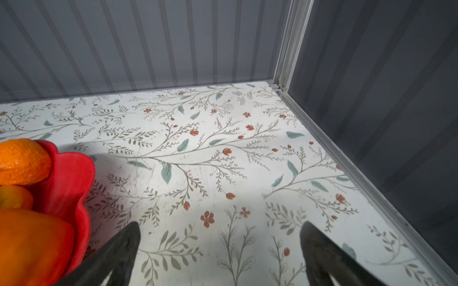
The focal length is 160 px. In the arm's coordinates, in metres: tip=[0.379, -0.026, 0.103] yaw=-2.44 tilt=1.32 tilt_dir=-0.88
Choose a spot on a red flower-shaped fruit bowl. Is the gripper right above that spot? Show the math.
Red flower-shaped fruit bowl: at (59, 194)
Going straight down, the gripper lands at: (217, 272)
Error right in the image ≈ -0.192 m
Error up in the image ≈ 0.070 m
Image right, in the arm's axes = (cos(yaw), sin(yaw)) = (cos(-2.44), sin(-2.44)) = (-0.764, -0.645)
Image up, in the arm's axes = (-sin(yaw), cos(yaw)) = (0.645, -0.764)
Move = error right · image right + error up · image up = -0.192 · (-0.764, -0.645) + 0.070 · (0.645, -0.764) = (0.192, 0.070) m
Goal = tip + move = (0.379, -0.026) + (0.192, 0.070) = (0.571, 0.044) m
Distance to move = √(0.192² + 0.070²) = 0.204 m
Lined up (within 0.02 m)? 0.204 ≥ 0.02, so no
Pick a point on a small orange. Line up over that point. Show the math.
Small orange: at (32, 166)
Going straight down, the gripper lands at: (217, 272)
Error right in the image ≈ -0.210 m
Error up in the image ≈ 0.082 m
Image right, in the arm's axes = (cos(yaw), sin(yaw)) = (cos(-2.44), sin(-2.44)) = (-0.764, -0.645)
Image up, in the arm's axes = (-sin(yaw), cos(yaw)) = (0.645, -0.764)
Move = error right · image right + error up · image up = -0.210 · (-0.764, -0.645) + 0.082 · (0.645, -0.764) = (0.213, 0.073) m
Goal = tip + move = (0.379, -0.026) + (0.213, 0.073) = (0.592, 0.047) m
Distance to move = √(0.213² + 0.073²) = 0.225 m
Lined up before the move (within 0.02 m)? 0.225 ≥ 0.02, so no
